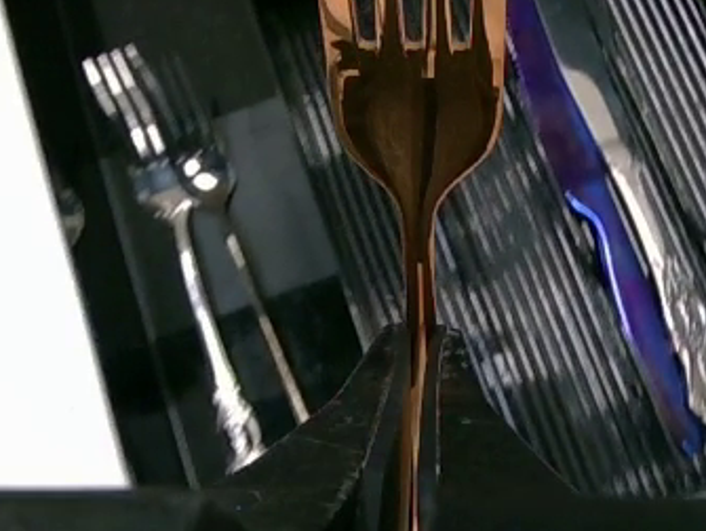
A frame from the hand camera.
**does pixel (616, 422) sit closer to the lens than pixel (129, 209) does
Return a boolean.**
True

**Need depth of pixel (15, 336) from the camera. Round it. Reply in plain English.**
It's 35 centimetres away.

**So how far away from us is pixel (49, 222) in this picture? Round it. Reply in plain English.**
It's roughly 36 centimetres from the lens.

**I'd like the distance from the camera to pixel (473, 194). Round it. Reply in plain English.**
It's roughly 32 centimetres from the lens.

